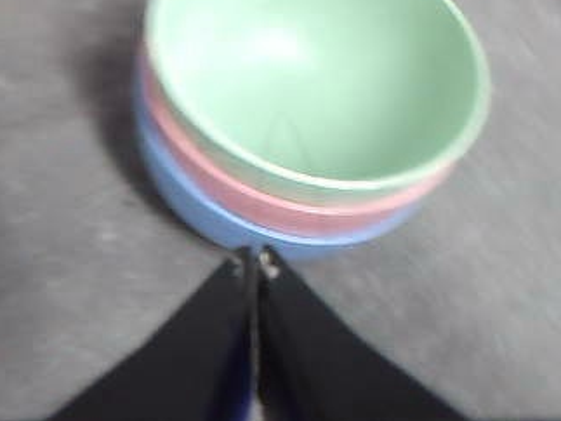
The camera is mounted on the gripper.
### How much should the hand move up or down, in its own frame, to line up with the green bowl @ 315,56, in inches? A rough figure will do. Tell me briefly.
Go 2 in down.

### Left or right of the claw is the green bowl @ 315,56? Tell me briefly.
That's right.

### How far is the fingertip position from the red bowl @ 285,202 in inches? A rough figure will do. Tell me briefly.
7 in.

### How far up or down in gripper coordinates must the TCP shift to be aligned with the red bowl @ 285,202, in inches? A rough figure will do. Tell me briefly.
Shift 3 in down.

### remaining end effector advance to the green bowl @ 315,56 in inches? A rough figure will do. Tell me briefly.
Looks like 12 in.

